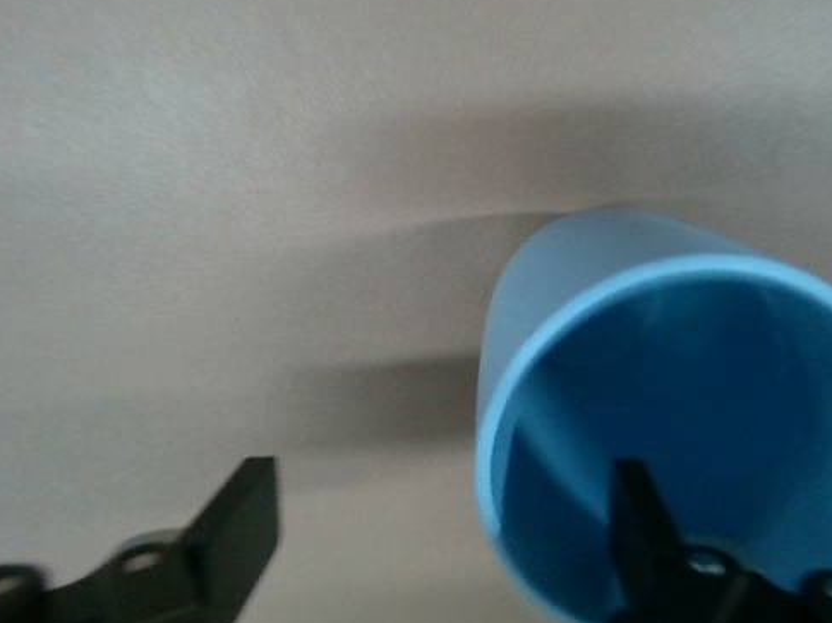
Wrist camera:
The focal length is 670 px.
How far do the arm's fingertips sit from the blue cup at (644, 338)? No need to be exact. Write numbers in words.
nine centimetres
